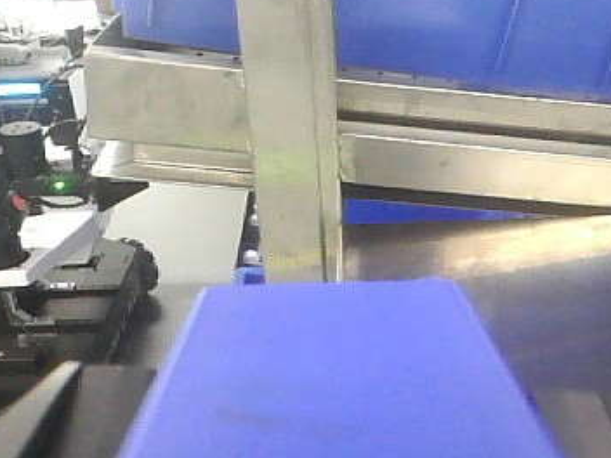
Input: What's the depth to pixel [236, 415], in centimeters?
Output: 8.5 centimeters
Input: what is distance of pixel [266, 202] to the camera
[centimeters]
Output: 63.5 centimeters
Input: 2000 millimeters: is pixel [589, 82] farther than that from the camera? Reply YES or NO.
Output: NO
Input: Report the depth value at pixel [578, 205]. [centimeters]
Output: 65.4 centimeters
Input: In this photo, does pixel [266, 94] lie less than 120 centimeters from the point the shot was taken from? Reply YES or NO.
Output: YES
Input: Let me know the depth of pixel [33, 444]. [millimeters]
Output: 94 millimeters
